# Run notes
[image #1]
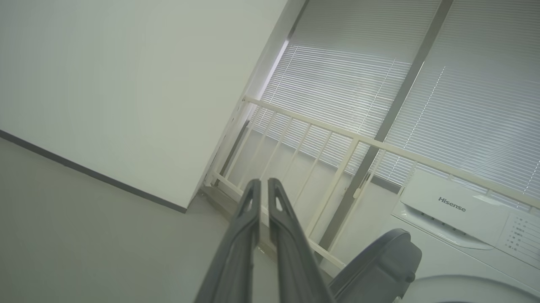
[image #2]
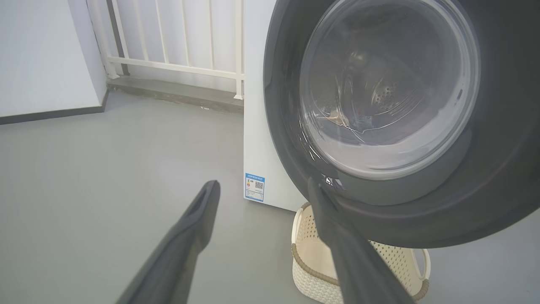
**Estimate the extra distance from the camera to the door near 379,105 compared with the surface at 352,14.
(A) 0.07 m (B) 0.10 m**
(A) 0.07 m

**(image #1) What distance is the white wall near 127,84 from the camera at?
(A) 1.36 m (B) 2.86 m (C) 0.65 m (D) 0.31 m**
(A) 1.36 m

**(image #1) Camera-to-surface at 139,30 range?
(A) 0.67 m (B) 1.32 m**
(B) 1.32 m

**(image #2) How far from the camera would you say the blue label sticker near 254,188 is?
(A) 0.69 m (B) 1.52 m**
(A) 0.69 m

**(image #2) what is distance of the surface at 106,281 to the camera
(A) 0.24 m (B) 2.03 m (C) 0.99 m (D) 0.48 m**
(D) 0.48 m

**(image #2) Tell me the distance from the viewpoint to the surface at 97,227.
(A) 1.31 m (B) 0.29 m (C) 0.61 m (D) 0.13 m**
(C) 0.61 m

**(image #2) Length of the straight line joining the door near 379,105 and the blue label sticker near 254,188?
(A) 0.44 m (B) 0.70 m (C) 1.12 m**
(A) 0.44 m

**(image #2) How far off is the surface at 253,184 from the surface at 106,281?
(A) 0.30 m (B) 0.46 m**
(B) 0.46 m

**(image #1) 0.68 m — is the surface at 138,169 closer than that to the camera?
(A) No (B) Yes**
(A) No

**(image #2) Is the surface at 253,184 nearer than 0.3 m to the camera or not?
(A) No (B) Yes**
(A) No

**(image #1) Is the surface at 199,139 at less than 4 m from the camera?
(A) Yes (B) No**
(A) Yes

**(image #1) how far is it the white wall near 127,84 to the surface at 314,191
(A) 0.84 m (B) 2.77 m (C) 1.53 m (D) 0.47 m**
(C) 1.53 m

